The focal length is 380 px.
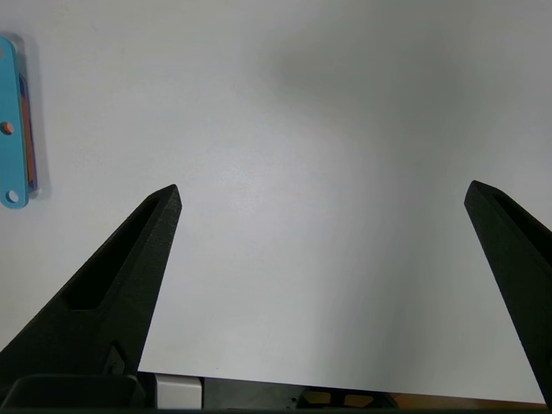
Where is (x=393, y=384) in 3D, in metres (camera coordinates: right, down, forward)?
(0.108, 0.162, 0.333)

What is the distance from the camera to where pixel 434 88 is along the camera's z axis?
25.8 cm

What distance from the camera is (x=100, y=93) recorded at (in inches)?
10.64

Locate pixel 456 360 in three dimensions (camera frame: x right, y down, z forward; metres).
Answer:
(0.161, 0.138, 0.323)

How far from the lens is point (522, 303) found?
90 mm

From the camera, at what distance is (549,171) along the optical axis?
26.9 cm

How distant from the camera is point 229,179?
0.283 m

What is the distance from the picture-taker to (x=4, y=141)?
0.893 feet

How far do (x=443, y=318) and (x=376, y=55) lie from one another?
8.62 inches

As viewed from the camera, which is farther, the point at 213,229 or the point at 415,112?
the point at 213,229

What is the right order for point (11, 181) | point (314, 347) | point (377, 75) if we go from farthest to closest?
1. point (314, 347)
2. point (11, 181)
3. point (377, 75)

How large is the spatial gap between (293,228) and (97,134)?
0.524ft

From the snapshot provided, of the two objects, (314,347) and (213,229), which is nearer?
(213,229)

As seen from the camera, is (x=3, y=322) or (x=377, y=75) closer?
(x=377, y=75)

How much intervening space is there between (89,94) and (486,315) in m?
0.356

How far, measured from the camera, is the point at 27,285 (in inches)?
12.55

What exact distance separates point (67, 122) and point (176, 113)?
80mm

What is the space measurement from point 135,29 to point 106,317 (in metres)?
0.236

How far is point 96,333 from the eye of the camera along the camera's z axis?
0.241ft

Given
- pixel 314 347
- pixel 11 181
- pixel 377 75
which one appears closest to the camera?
pixel 377 75

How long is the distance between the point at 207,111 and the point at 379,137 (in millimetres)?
125

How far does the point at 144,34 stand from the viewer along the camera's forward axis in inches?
10.13

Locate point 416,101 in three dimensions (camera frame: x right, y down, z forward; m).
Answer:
(0.099, -0.075, 0.260)
